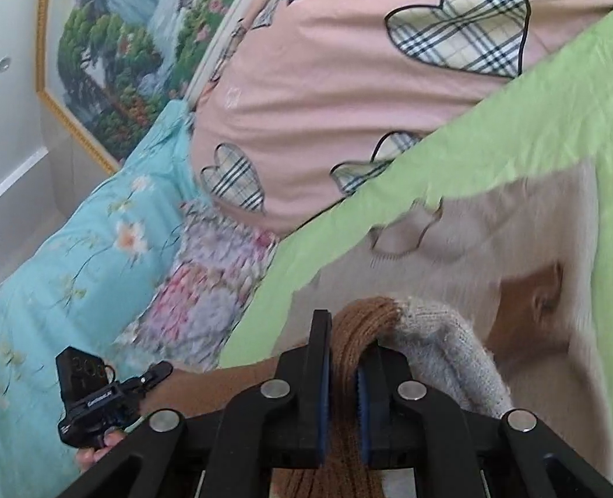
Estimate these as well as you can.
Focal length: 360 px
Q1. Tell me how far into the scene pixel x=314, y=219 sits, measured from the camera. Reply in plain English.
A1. Seen from the camera, pixel x=314, y=219 lies at a depth of 73.3 cm.

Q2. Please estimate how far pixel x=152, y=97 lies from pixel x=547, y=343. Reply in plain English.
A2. Between pixel x=152, y=97 and pixel x=547, y=343, the distance is 125.8 cm.

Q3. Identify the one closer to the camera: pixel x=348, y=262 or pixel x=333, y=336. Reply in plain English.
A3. Of pixel x=348, y=262 and pixel x=333, y=336, nearest the camera position is pixel x=333, y=336.

